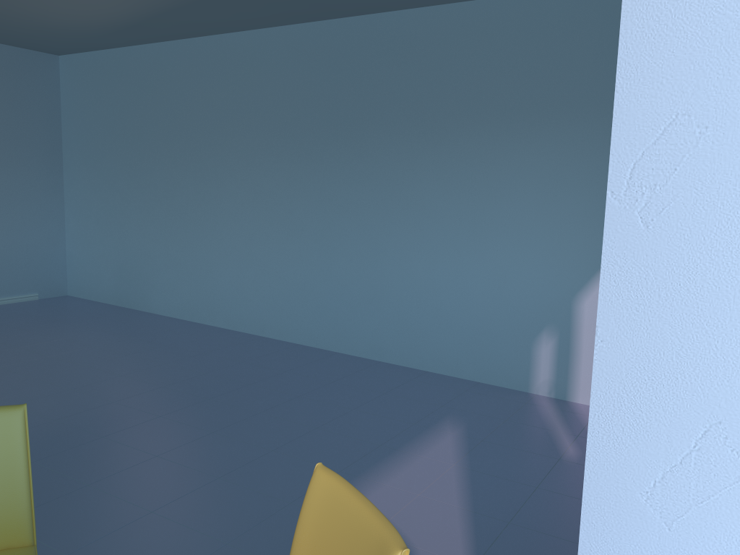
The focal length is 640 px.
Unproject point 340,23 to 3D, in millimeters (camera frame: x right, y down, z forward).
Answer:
(-225, -1902, 4800)

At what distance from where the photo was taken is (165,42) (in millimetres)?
5781

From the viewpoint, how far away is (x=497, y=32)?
13.6ft

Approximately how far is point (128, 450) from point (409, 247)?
2.26m

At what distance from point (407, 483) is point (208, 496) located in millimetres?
828

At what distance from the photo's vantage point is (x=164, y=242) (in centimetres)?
592

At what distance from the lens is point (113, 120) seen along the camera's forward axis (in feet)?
20.3

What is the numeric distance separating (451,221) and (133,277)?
11.4ft

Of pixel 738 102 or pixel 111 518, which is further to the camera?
pixel 111 518

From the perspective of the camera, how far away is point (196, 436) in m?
3.19

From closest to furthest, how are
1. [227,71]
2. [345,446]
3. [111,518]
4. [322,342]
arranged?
[111,518]
[345,446]
[322,342]
[227,71]

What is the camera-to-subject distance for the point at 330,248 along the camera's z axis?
15.8ft

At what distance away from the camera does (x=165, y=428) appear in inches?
129

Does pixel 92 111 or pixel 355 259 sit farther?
pixel 92 111

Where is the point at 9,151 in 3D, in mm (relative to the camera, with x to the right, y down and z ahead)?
(-3518, -1232, 6259)

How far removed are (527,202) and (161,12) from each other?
10.1ft

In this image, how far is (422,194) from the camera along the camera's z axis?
4402mm

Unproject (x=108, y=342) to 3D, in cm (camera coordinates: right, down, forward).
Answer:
(-204, 50, 498)

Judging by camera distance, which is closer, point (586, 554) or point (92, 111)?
point (586, 554)

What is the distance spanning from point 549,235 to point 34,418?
10.1ft

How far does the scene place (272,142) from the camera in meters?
5.10

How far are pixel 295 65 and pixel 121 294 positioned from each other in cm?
297

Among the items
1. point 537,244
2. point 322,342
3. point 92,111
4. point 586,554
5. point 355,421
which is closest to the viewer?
point 586,554
